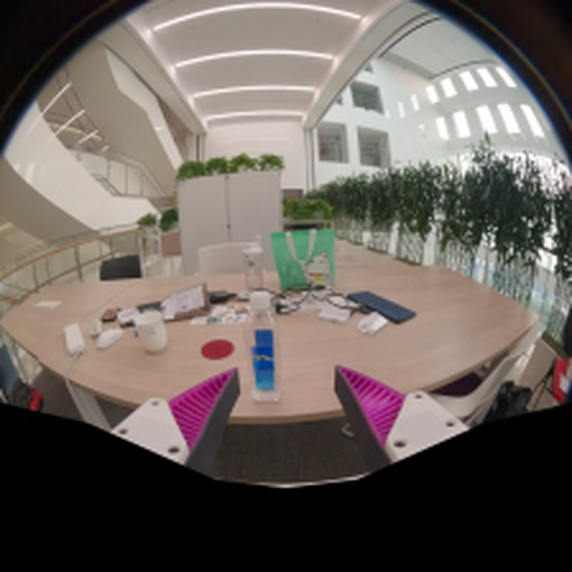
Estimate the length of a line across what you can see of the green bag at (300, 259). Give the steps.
Actual size: about 24.3 cm
Edges: (278, 261), (334, 257)
Size in pixels = sqrt((334 - 278)^2 + (261 - 257)^2) = 56 px
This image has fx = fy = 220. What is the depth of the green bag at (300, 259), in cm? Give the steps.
Depth = focal length * actual size / size in pixels = 220 * 24.3 / 56 = 95.5 cm
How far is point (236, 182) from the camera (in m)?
2.87
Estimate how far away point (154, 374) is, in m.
0.43
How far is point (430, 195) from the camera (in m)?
2.36
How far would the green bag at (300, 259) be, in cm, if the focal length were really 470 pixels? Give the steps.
Depth = focal length * actual size / size in pixels = 470 * 24.3 / 56 = 203.9 cm
